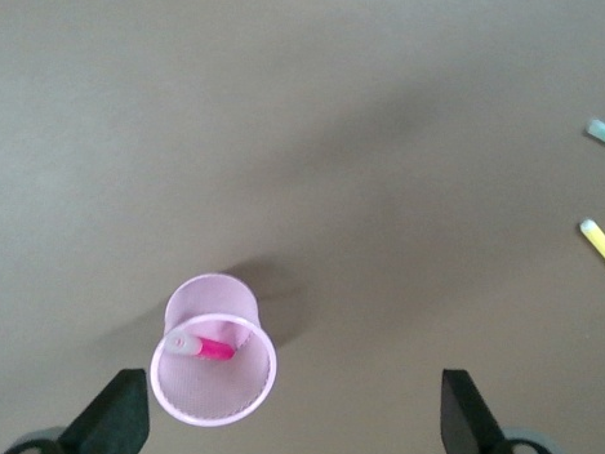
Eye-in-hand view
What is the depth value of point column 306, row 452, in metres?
That's 0.517 m.
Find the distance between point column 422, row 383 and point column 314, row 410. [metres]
The distance is about 0.117 m.
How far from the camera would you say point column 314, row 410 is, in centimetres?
Maybe 50.8 cm.
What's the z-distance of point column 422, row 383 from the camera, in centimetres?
52.5 cm.
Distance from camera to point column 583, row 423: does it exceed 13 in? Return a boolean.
true
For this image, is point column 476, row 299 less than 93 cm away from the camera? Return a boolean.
true
